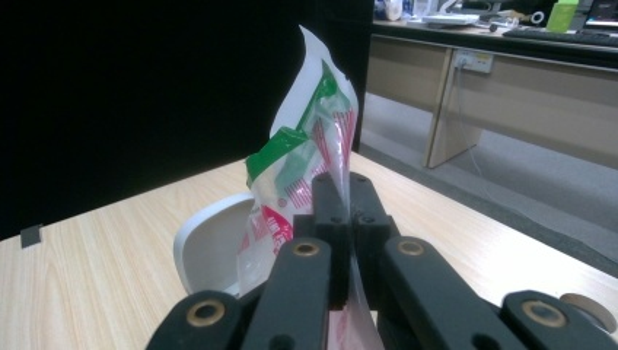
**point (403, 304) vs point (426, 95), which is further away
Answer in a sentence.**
In terms of distance to the camera, between point (403, 304) and point (426, 95) the larger belongs to point (426, 95).

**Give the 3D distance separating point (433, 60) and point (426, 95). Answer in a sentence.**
The estimated distance from point (426, 95) to point (433, 60) is 185 millimeters.

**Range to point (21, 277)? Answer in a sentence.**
Seen from the camera, point (21, 277) lies at a depth of 379 millimeters.

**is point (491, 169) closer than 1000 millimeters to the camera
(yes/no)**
no

